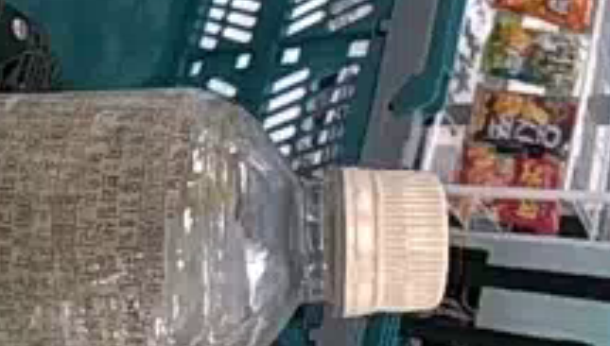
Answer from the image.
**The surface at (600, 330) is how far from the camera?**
The surface at (600, 330) sits about 185 cm away.

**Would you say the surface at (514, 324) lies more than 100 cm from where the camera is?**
yes

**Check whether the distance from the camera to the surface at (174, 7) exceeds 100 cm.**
no

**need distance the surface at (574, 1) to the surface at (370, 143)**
Close to 131 cm.

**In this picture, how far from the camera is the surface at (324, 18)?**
It's about 42 cm away.

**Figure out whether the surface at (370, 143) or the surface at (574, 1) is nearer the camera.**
Closer: the surface at (370, 143)

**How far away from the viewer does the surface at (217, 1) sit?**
Close to 50 cm.

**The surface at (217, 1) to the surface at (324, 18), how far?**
roughly 12 cm

